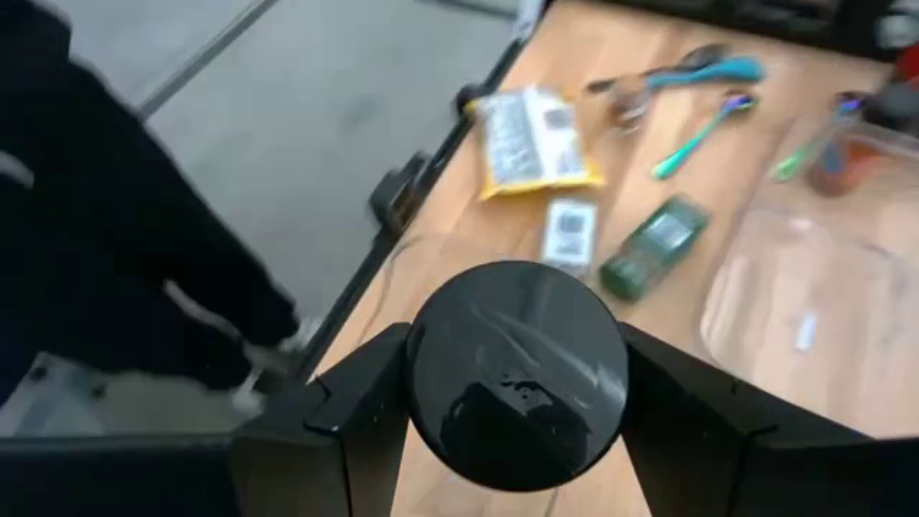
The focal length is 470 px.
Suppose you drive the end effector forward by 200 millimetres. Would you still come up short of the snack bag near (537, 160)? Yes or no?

yes

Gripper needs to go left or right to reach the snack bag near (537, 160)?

right

